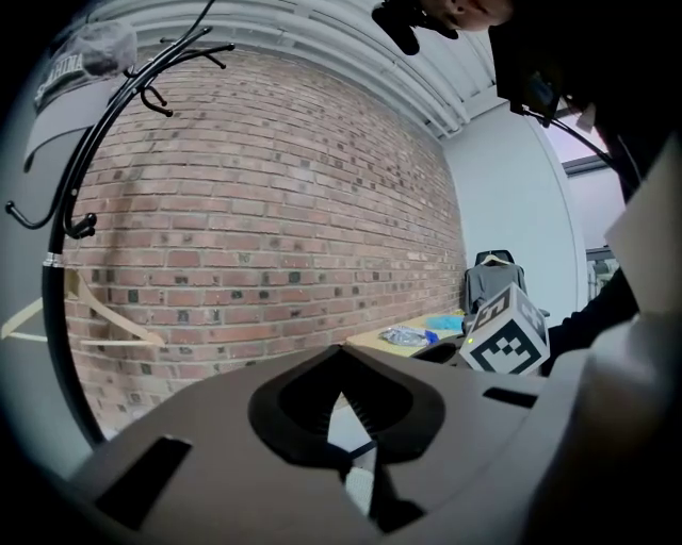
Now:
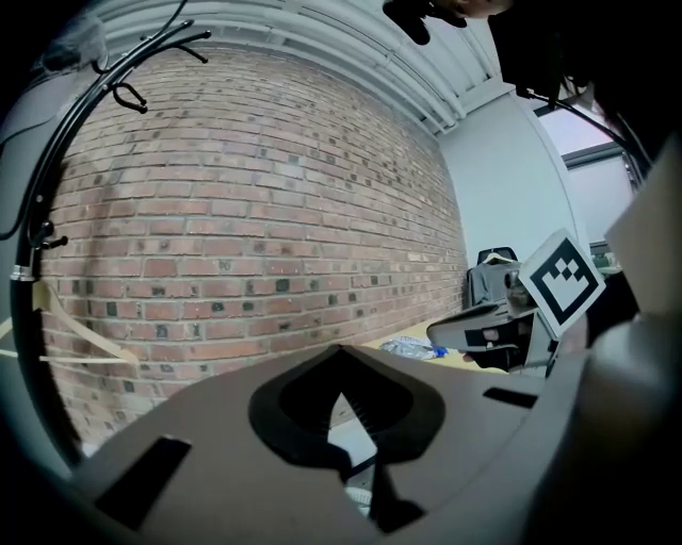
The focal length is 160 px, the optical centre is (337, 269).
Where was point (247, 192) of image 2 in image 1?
[264, 193]
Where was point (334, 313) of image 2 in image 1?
[339, 304]
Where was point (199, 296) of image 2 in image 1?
[220, 285]
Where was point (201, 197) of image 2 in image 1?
[222, 196]
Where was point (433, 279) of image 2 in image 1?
[431, 277]
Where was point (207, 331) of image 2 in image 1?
[226, 316]
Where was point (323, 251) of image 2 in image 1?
[330, 248]
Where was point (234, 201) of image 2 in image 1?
[253, 201]
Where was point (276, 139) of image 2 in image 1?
[289, 144]
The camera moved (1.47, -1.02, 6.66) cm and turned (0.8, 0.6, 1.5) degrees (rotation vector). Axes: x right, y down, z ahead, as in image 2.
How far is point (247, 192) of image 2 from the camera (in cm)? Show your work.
Match in image 1: (264, 193)
Lens distortion: too large to triangulate
Depth: about 44.0 cm
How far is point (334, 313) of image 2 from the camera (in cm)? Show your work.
Match in image 1: (339, 304)
Lens distortion: small
With the camera's turn undone = (339, 304) rotated by (-0.8, -0.6, -1.5) degrees = (338, 306)
Disparity in y = 306 - 313 = -7 px, too small to triangulate
Depth: about 55.8 cm
